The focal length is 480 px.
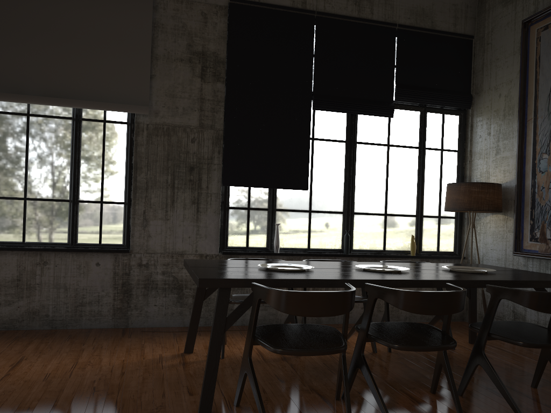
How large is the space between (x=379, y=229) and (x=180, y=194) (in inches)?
116

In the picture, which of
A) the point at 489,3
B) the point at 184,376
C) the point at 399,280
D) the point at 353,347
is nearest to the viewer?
the point at 399,280

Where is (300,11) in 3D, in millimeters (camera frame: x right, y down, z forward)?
(348, -2935, 6634)

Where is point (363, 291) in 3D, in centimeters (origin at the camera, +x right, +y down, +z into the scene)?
(103, 82, 559)

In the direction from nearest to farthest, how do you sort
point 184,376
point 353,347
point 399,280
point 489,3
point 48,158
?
point 399,280 → point 184,376 → point 353,347 → point 48,158 → point 489,3

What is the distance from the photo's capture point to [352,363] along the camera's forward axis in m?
3.82

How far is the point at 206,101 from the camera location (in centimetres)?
632

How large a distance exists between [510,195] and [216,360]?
4.90m

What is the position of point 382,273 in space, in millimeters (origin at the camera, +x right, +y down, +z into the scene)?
(981, 474, 4379)

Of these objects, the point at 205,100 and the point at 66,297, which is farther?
the point at 205,100

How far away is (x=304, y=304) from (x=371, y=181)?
424 cm

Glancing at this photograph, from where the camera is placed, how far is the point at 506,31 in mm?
6727

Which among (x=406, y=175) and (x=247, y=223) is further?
(x=406, y=175)

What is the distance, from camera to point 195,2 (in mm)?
6267

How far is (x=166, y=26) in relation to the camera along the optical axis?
6.18m

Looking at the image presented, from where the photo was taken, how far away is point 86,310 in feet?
19.6

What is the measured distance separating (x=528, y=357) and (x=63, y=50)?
658cm

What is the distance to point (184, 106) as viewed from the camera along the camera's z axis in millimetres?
6253

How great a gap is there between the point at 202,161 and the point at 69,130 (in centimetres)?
170

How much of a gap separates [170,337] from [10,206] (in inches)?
99.7

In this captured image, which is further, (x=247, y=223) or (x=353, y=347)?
(x=247, y=223)

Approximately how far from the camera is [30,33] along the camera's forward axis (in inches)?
226

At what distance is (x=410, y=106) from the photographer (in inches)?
282
